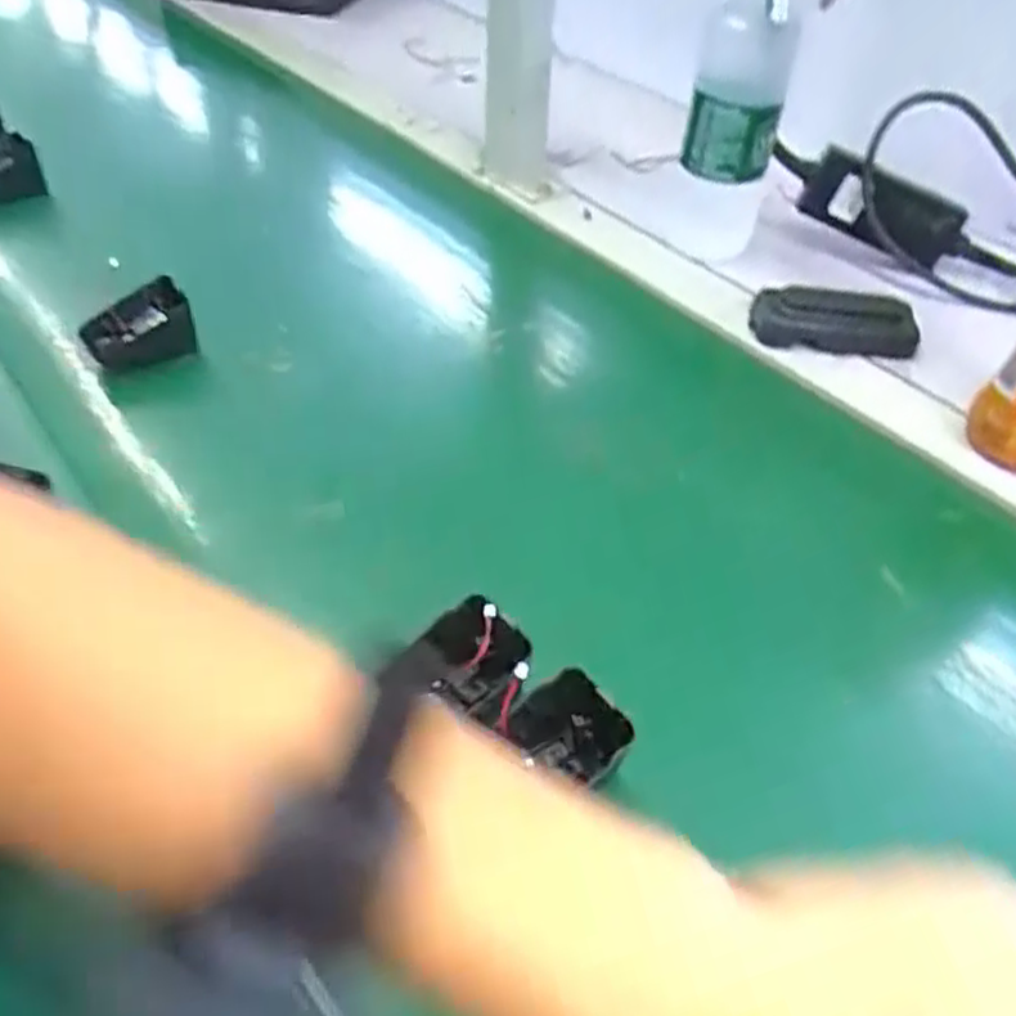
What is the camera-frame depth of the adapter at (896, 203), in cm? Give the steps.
Edge pixels: (810, 175), (958, 245)
True span parallel to the image plane ≈ 12.2 cm
Span in the image = √((958 - 810)² + (245 - 175)²) = 164 px
Focal length ≈ 890 px
Depth = focal length · true span / span in the image = 890 · 12.2 / 164 = 66.2 cm
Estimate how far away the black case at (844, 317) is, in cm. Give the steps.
Edge pixels: (749, 312), (920, 331)
True span parallel to the image plane ≈ 11.5 cm
Span in the image = √((920 - 749)² + (331 - 312)²) = 172 px
Depth = focal length · true span / span in the image = 890 · 11.5 / 172 = 59.5 cm
